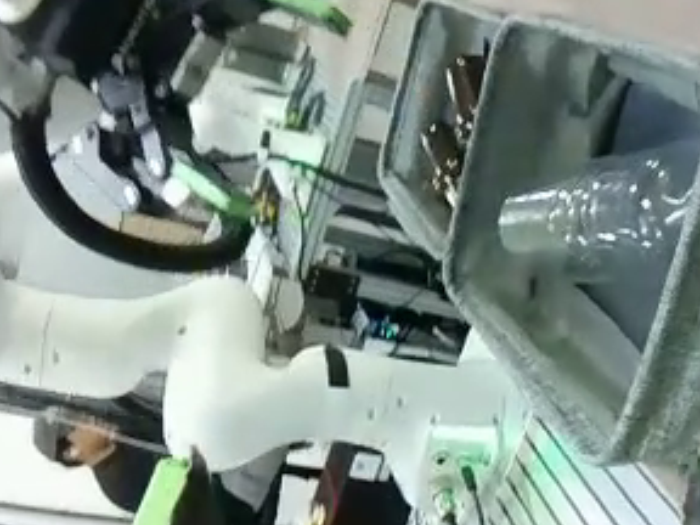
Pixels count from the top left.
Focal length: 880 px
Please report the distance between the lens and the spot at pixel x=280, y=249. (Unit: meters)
2.723 meters.

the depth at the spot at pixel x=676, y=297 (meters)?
0.397 meters.

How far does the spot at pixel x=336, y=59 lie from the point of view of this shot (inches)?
101.5 inches.

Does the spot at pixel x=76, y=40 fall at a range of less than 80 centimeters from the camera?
Yes.

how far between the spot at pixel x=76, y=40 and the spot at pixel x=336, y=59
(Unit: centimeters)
223.5 centimeters.

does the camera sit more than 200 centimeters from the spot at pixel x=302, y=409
No.

